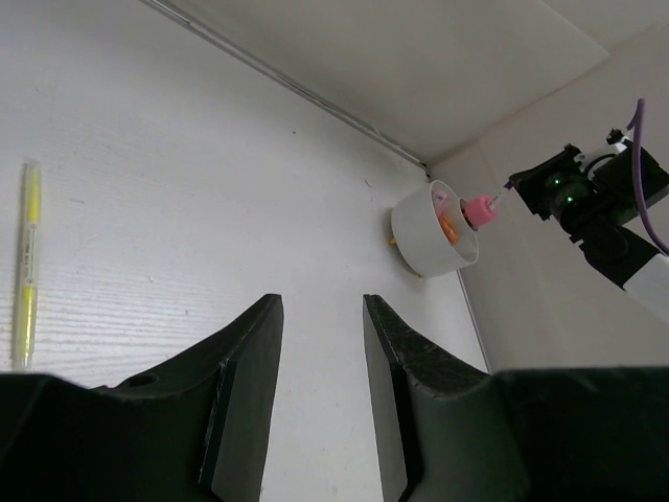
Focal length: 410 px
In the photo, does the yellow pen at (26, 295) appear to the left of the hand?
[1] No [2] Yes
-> [2]
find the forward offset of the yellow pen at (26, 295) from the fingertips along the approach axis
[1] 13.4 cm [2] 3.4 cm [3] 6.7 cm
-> [3]
